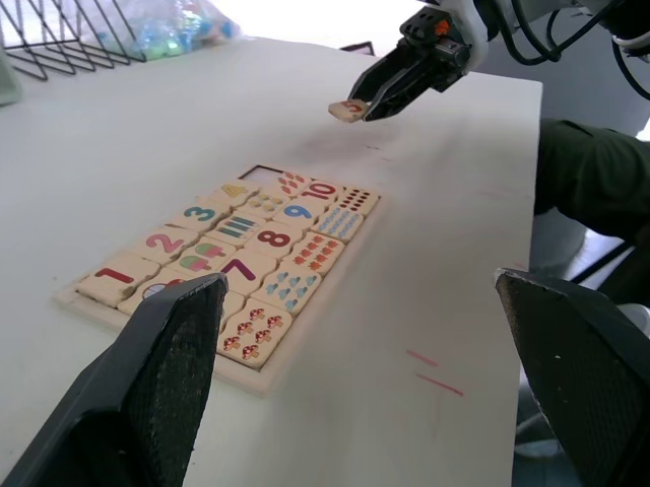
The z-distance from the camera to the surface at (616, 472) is 0.063 m.
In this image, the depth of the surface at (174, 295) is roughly 0.078 m.
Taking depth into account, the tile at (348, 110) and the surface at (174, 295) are 0.316 m apart.
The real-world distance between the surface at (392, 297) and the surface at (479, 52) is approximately 0.245 m.
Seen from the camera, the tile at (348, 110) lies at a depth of 0.361 m.
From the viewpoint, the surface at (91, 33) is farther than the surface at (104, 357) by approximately 0.593 m.
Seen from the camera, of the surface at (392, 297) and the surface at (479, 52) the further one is the surface at (479, 52).
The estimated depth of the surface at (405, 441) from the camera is 0.159 m.
